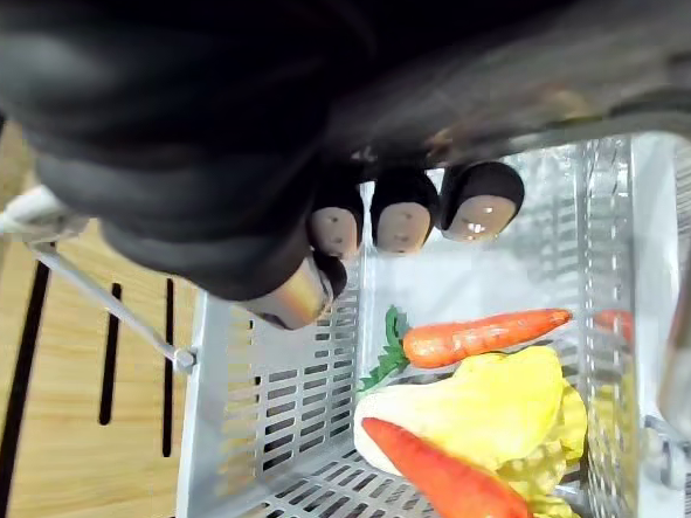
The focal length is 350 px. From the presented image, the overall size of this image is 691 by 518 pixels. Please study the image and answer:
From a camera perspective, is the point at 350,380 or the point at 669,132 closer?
the point at 669,132

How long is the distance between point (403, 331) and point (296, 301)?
0.263 metres

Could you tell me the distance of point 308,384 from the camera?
312 mm

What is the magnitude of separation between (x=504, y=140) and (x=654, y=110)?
0.085ft

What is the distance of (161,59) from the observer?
0.138ft

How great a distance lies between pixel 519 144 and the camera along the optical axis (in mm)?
84

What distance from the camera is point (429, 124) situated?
0.252ft

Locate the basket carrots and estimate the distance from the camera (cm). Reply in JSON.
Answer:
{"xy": [481, 337], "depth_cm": 27.4}

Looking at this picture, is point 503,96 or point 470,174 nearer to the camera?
point 503,96

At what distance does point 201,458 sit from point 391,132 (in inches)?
9.23

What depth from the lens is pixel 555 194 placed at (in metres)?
0.293

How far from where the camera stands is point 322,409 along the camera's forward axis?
12.67 inches

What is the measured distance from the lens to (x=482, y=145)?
0.279 feet

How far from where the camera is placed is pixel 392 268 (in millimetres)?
358

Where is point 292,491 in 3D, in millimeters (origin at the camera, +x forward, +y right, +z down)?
(261, -40, 175)

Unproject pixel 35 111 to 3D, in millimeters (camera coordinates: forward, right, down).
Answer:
(44, -40, -19)

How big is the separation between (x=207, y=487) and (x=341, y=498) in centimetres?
9.3

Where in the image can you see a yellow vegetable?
(492, 409)
